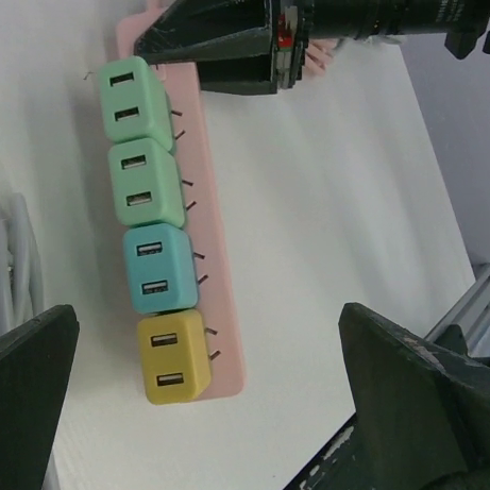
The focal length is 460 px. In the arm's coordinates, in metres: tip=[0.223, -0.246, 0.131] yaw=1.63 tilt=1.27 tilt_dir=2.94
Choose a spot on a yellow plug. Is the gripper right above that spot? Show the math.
Yellow plug: pixel (170, 334)
Spot straight below the gripper: (59, 345)
Error right in the picture ≈ 0.027 m
Error up in the picture ≈ 0.001 m
Picture right, in the arm's axes = (cos(yaw), sin(yaw)) = (cos(1.63), sin(1.63)) = (-0.059, 0.998)
Picture up, in the arm's axes = (-sin(yaw), cos(yaw)) = (-0.998, -0.059)
Move = error right × picture right + error up × picture up = 0.027 × (-0.059, 0.998) + 0.001 × (-0.998, -0.059) = (-0.003, 0.027) m
Goal = tip + move = (0.223, -0.246) + (-0.003, 0.027) = (0.220, -0.219) m
Distance to move = √((-0.003)² + 0.027²) = 0.027 m
Lined up (within 0.02 m)? 0.027 ≥ 0.02, so no
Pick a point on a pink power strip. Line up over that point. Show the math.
Pink power strip: pixel (179, 79)
Spot straight below the gripper: (59, 345)
Error right in the picture ≈ 0.030 m
Error up in the picture ≈ 0.142 m
Picture right, in the arm's axes = (cos(yaw), sin(yaw)) = (cos(1.63), sin(1.63)) = (-0.059, 0.998)
Picture up, in the arm's axes = (-sin(yaw), cos(yaw)) = (-0.998, -0.059)
Move = error right × picture right + error up × picture up = 0.030 × (-0.059, 0.998) + 0.142 × (-0.998, -0.059) = (-0.143, 0.022) m
Goal = tip + move = (0.223, -0.246) + (-0.143, 0.022) = (0.080, -0.224) m
Distance to move = √((-0.143)² + 0.022²) = 0.145 m
Already lined up (within 0.02 m)? 0.145 ≥ 0.02, so no
